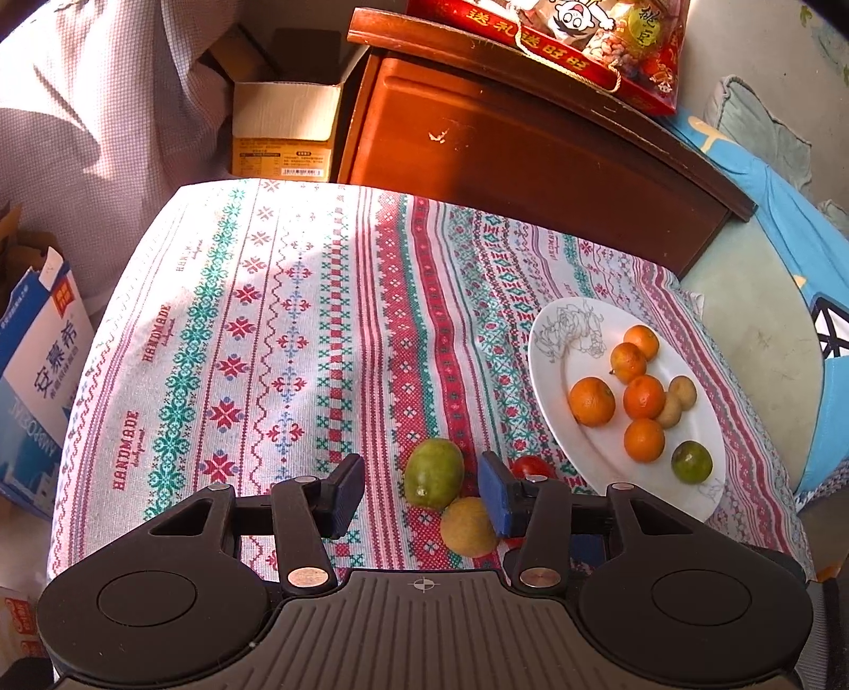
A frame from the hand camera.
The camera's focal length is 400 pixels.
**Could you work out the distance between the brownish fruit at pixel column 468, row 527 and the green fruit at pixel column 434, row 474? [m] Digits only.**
0.028

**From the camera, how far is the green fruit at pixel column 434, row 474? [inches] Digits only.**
6.7

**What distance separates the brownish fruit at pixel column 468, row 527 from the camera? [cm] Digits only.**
16.1

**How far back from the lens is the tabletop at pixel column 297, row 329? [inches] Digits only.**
8.8

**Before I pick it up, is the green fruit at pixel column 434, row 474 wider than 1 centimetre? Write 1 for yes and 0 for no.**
1

